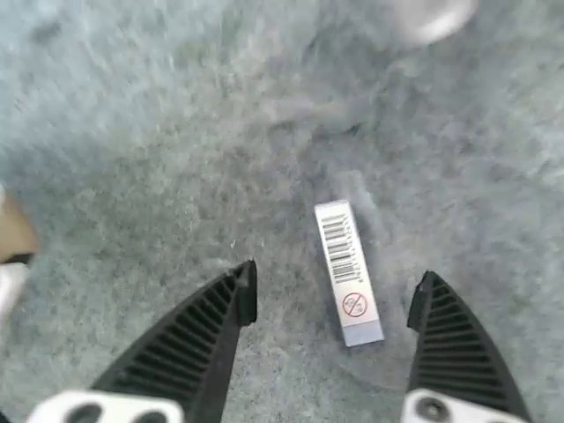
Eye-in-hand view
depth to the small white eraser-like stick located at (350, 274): 16.9cm
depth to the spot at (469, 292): 18.1cm
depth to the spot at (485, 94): 18.6cm
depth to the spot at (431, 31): 18.8cm
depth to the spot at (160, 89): 18.3cm
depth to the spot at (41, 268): 17.6cm
